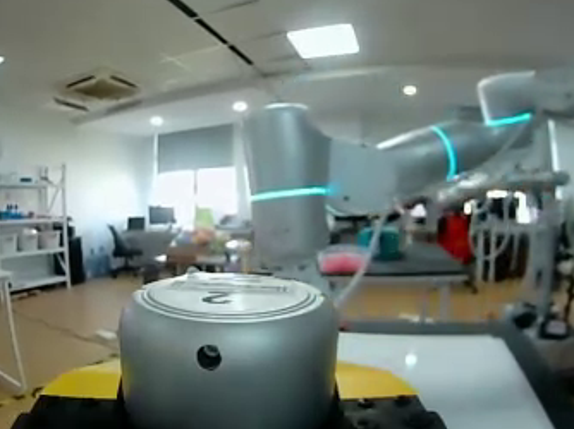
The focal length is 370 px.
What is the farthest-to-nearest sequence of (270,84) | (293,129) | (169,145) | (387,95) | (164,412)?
(169,145)
(387,95)
(270,84)
(293,129)
(164,412)

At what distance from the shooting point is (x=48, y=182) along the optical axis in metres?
4.253

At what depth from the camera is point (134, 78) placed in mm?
3727

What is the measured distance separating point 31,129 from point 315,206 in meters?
5.254

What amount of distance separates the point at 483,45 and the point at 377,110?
2151mm

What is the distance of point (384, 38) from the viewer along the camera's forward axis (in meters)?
3.133

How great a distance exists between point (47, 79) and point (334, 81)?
3.349 meters

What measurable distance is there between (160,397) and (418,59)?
13.799 feet

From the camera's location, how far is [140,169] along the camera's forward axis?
19.906ft

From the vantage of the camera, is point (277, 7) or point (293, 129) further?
point (277, 7)

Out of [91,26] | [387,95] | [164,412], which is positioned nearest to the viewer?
[164,412]

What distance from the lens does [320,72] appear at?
3879 millimetres

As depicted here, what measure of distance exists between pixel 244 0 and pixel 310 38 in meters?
0.869

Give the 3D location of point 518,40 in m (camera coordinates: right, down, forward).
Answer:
(2.398, -1.697, 2.814)

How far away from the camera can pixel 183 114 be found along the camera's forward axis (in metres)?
4.993

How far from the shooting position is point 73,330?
2713 millimetres

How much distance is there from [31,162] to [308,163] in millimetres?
5152

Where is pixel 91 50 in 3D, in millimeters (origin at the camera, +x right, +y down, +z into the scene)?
(-1807, -1580, 2844)

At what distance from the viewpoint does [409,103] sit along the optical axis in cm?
486.6

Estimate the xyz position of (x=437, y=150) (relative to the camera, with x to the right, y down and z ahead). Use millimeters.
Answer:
(219, -91, 490)

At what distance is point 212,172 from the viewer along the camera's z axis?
5517 mm

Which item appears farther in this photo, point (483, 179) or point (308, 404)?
point (483, 179)

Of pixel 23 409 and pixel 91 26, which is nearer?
pixel 23 409
